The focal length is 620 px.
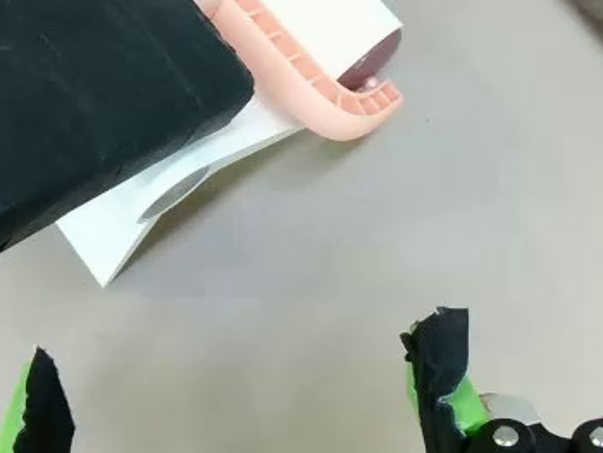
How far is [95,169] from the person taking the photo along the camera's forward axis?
10.9cm

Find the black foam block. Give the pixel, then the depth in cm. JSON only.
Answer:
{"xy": [11, 68], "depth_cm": 10.4}

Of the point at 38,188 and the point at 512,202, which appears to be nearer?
the point at 38,188

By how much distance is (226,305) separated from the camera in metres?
0.240

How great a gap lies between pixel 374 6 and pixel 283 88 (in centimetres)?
4.6

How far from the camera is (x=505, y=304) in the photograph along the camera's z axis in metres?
0.240

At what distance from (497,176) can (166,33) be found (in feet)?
0.512

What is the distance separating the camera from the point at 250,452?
0.237 m

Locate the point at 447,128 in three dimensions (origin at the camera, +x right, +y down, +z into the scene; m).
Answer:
(0.059, -0.039, 0.243)

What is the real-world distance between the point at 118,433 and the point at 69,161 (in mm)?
168

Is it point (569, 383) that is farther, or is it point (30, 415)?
point (569, 383)

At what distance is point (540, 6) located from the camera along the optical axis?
0.246 m

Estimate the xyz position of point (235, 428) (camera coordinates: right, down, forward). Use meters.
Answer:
(-0.025, 0.080, 0.238)

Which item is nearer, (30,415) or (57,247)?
(30,415)

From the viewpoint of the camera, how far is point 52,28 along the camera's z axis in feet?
0.373

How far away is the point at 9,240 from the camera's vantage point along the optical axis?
98 millimetres

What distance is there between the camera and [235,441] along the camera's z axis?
23.7 cm

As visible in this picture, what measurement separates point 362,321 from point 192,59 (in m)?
0.137
